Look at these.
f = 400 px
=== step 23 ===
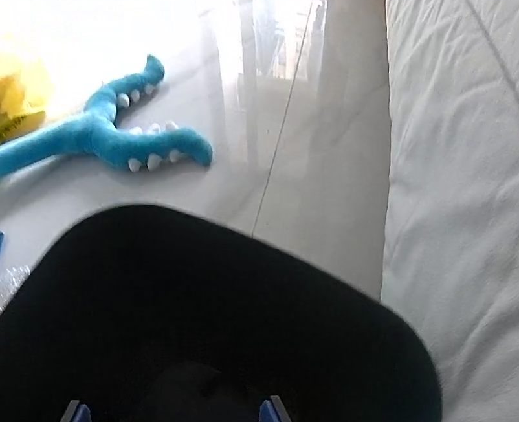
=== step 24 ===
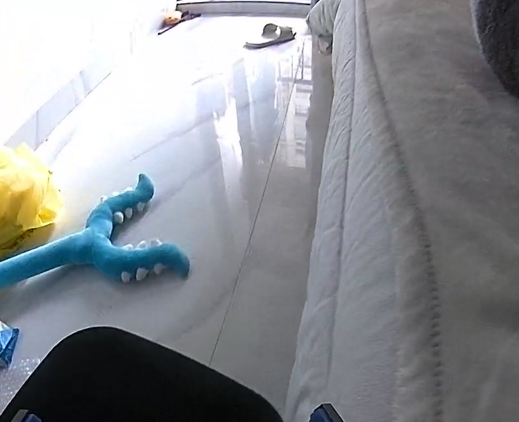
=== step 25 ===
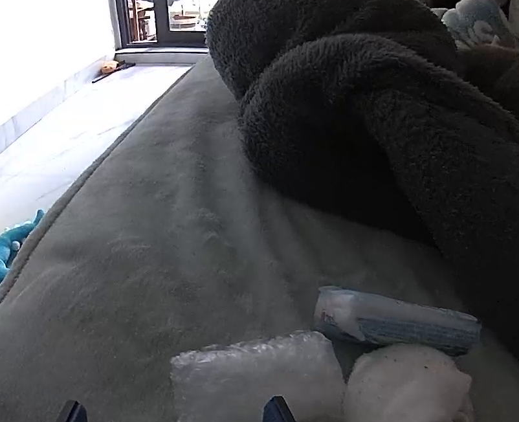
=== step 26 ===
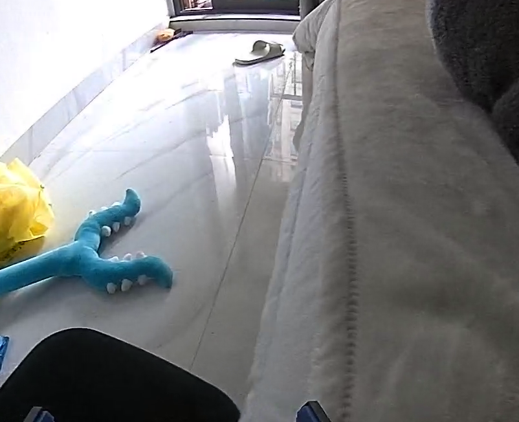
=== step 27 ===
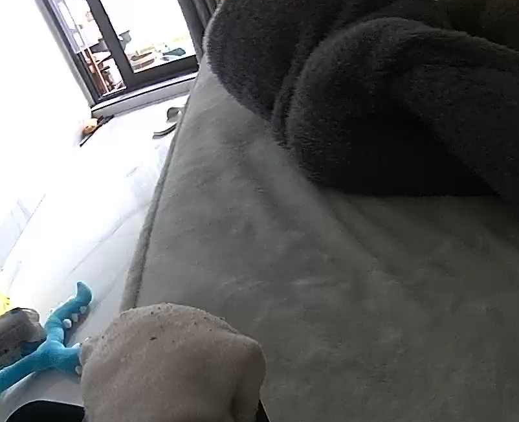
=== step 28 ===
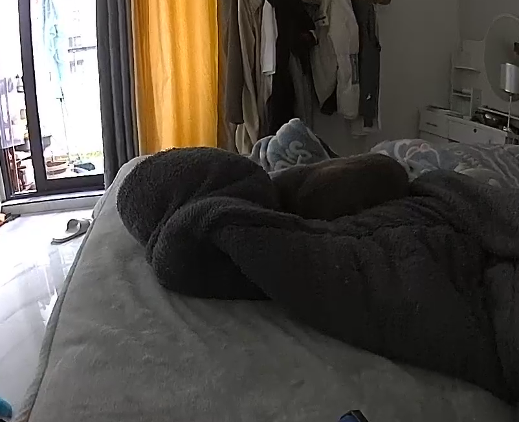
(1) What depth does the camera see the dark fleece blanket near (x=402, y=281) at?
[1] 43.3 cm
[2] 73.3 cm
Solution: 1
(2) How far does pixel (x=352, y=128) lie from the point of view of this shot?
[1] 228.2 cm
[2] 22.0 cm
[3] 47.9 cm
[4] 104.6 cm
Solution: 1
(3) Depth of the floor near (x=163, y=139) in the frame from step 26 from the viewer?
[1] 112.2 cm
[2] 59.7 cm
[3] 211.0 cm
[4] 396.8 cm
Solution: 1
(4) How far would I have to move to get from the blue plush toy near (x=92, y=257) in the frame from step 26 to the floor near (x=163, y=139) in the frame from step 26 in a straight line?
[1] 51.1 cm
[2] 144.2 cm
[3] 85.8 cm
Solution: 1
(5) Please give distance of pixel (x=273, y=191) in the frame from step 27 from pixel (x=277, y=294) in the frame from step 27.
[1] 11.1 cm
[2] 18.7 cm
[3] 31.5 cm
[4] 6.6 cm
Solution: 1
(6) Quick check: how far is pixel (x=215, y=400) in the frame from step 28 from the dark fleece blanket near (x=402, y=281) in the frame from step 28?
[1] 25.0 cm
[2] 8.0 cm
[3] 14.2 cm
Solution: 1
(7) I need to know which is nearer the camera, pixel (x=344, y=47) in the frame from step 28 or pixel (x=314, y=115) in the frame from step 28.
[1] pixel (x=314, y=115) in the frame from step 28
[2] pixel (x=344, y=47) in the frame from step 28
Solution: 2
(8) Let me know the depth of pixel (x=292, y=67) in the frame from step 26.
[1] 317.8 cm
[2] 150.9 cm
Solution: 2
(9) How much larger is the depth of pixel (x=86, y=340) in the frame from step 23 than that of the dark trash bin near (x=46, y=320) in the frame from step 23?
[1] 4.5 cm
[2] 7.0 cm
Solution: 1
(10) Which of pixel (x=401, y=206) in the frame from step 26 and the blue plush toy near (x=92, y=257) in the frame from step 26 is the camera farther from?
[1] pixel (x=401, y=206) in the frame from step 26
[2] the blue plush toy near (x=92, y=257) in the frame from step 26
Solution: 2
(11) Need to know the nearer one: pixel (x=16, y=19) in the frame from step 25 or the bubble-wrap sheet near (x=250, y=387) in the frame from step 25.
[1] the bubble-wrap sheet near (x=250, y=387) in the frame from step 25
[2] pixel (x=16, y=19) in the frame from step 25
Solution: 1
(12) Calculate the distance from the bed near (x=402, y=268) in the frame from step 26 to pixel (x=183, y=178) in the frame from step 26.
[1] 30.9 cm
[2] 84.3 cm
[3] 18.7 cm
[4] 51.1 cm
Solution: 2
